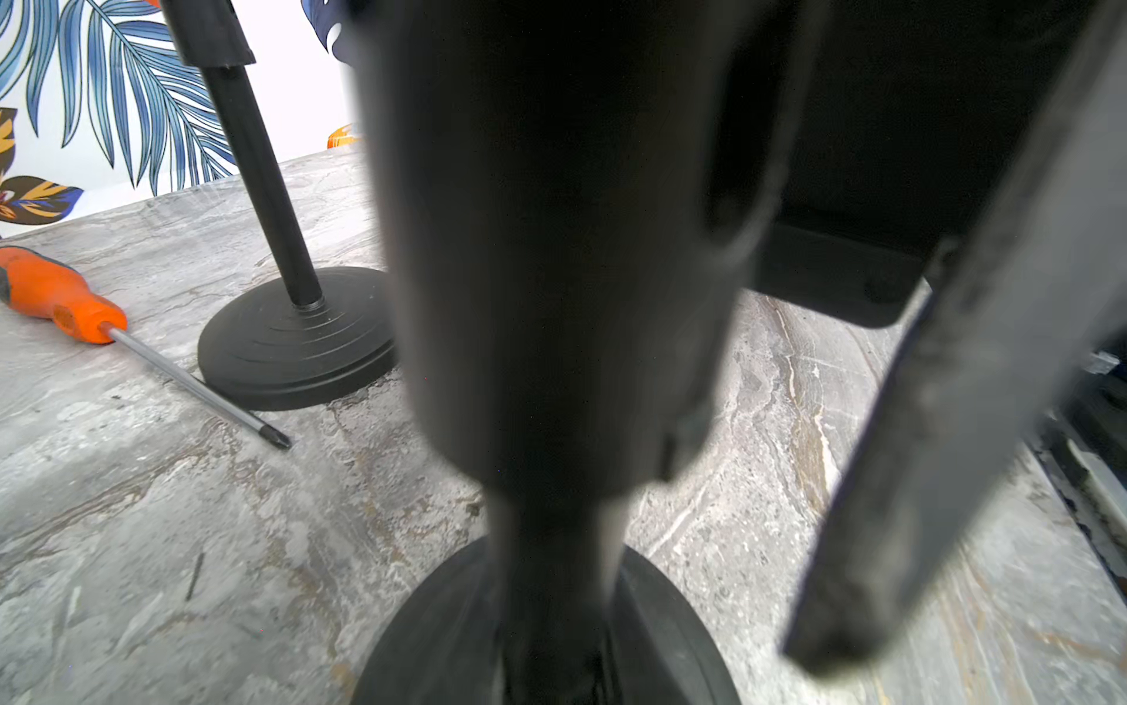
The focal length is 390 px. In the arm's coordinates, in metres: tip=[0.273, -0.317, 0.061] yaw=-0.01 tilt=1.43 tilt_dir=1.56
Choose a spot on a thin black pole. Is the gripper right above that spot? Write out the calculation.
Thin black pole: pixel (229, 84)
Going straight down, the gripper lands at: (550, 648)
Offset right in the picture ≈ -0.135 m
Offset up in the picture ≈ 0.135 m
Picture right, in the arm's axes = (cos(yaw), sin(yaw)) = (cos(-0.01), sin(-0.01)) = (1.000, -0.010)
Picture up, in the arm's axes = (-sin(yaw), cos(yaw)) = (0.010, 1.000)
Move = offset right × picture right + offset up × picture up = -0.135 × (1.000, -0.010) + 0.135 × (0.010, 1.000) = (-0.134, 0.136) m
Target = tip + move = (0.273, -0.317) + (-0.134, 0.136) = (0.139, -0.181) m
Distance to move = √((-0.134)² + 0.136²) = 0.191 m
Lined up (within 0.02 m)? 0.191 ≥ 0.02, so no
